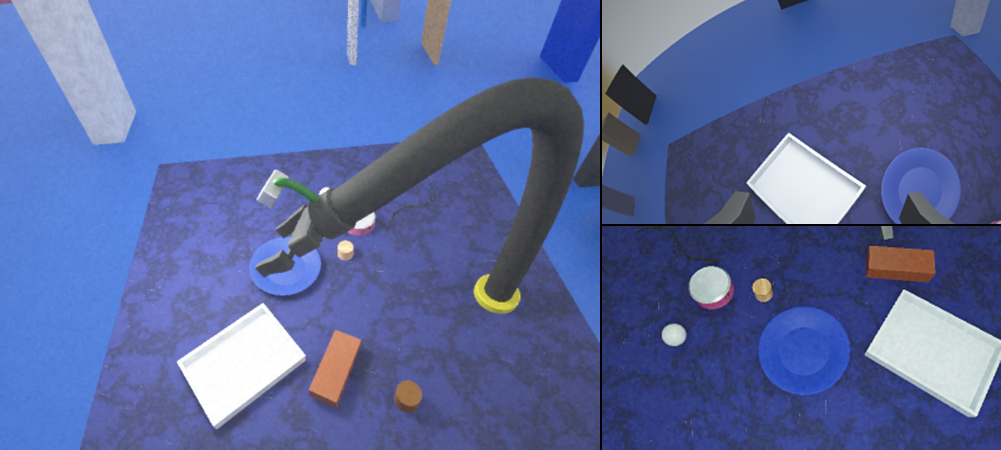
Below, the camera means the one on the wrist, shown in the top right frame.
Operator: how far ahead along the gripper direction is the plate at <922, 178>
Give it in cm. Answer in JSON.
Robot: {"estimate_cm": 19.9}
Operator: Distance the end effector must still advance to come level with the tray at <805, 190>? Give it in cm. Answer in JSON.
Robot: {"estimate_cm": 23.4}
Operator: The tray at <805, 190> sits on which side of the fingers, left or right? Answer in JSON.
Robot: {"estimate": "left"}
